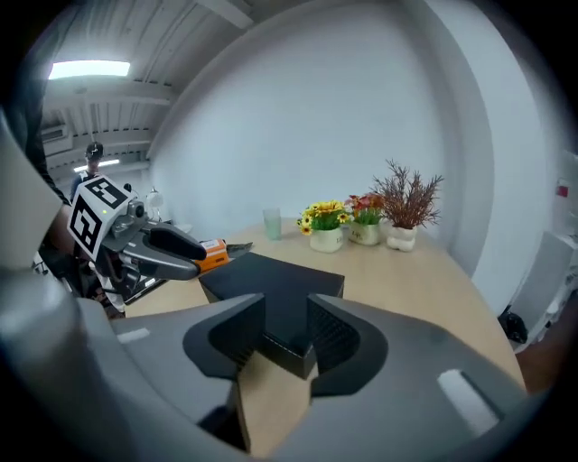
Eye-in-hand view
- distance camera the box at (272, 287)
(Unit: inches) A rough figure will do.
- 7 inches.
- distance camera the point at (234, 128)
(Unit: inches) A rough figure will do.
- 42 inches.
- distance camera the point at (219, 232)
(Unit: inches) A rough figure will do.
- 59 inches.
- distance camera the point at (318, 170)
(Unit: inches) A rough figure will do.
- 33 inches.
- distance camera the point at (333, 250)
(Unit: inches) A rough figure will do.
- 18 inches.
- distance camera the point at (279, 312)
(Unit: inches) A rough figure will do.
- 5 inches.
